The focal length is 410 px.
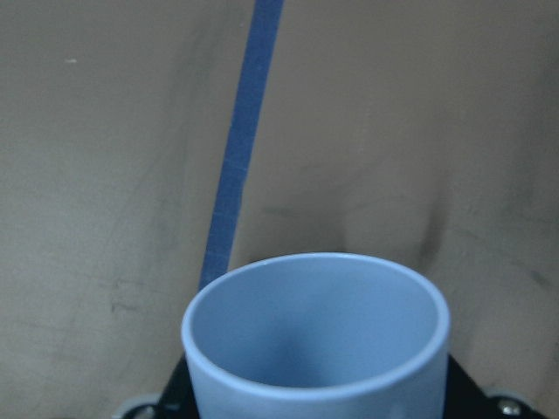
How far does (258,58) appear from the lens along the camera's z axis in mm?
150

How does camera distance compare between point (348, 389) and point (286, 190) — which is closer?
point (348, 389)

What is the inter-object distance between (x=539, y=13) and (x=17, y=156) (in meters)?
0.203

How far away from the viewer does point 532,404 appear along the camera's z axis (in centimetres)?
17.3

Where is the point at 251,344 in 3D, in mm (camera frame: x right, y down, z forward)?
(-11, 51, 154)

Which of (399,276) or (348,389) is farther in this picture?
(399,276)

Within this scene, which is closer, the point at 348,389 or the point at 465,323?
the point at 348,389

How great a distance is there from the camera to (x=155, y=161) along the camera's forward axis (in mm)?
155

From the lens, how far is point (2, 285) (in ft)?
0.527

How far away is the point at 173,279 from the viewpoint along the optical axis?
162 millimetres

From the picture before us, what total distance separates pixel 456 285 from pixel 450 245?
0.017 metres

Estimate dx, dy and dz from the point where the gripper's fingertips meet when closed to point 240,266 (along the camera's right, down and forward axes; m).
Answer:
(-0.028, -0.036, 0.001)

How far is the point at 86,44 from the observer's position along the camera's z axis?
0.148 metres

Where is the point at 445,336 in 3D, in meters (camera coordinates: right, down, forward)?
(0.062, 0.047, 0.151)

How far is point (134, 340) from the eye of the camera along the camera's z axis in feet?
0.541

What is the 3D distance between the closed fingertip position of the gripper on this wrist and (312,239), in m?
0.046

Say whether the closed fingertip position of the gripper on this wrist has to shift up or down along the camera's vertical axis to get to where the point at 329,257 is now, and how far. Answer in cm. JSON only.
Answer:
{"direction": "up", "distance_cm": 4.0}

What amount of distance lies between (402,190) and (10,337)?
0.168 metres

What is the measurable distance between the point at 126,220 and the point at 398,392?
0.113m

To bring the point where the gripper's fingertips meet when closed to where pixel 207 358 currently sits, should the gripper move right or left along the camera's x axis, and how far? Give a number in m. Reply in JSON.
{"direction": "left", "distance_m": 0.038}

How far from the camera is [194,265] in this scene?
0.528ft

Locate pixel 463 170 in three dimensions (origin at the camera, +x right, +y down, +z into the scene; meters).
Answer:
(0.071, -0.016, 0.158)

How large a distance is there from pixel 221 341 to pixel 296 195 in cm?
6.1

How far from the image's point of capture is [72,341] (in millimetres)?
164

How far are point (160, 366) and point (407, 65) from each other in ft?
0.504
